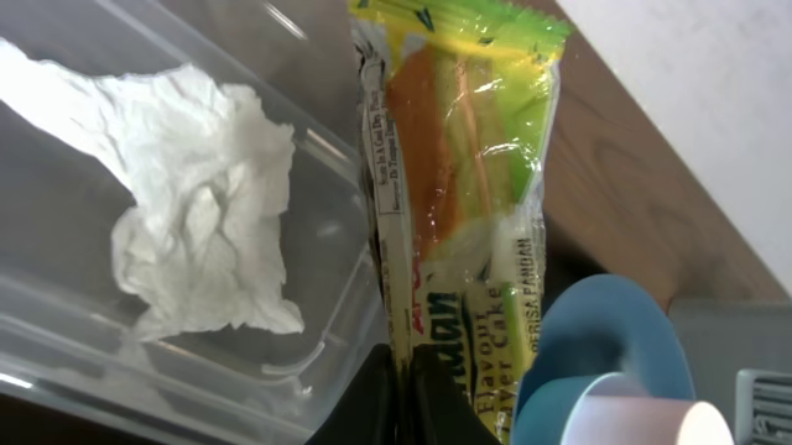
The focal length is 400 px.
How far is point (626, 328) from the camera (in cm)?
30.9
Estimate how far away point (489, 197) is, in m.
0.087
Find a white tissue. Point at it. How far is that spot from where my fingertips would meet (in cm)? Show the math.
Where the fingertips would meet: at (395, 365), depth ~ 9.5 cm
White tissue: at (177, 131), depth ~ 15.5 cm
Ahead = object depth - fingertip depth = 15.5 - 9.5 = 6.0 cm
Right of the fingertips ~ -8.5 cm
Down from the fingertips ~ -6.9 cm
Total distance = sqrt(ahead**2 + right**2 + down**2) = sqrt(6.0**2 + (-8.5)**2 + (-6.9)**2) = 12.5 cm
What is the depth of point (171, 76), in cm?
16.5
